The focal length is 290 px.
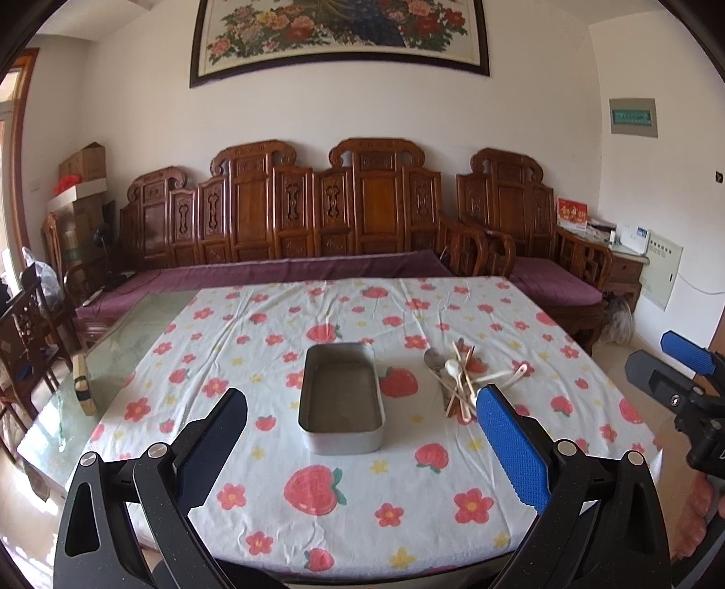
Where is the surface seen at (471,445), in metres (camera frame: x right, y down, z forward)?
(0.165, 0.225, 0.365)

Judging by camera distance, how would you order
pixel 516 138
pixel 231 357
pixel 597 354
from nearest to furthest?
pixel 231 357 < pixel 597 354 < pixel 516 138

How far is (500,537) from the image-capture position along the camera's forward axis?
223 millimetres

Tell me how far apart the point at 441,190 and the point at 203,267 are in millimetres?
1390

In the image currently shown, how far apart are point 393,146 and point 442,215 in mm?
462

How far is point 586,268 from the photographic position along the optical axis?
4.026 ft

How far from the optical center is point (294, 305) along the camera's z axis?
778mm

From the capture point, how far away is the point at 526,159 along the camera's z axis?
1413mm

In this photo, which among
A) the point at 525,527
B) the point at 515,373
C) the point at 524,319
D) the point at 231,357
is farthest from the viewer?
the point at 524,319

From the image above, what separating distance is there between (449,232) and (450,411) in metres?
1.071

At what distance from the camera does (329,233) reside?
150.0 centimetres

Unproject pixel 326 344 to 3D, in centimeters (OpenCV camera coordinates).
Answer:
(-6.6, 9.2, 52.3)

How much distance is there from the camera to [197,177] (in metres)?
1.422

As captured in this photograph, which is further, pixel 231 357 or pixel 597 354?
pixel 597 354

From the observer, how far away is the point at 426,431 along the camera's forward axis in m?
0.397

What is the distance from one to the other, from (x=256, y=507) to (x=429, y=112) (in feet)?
5.799

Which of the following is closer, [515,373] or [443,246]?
[515,373]

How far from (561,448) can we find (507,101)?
1.940 meters

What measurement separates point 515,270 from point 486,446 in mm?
1115

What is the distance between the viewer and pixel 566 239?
4.551 feet

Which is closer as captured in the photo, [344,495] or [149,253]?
[344,495]

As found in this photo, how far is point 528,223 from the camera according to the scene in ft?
4.961

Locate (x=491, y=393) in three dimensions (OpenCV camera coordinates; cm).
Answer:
(5.1, 3.8, 9.9)
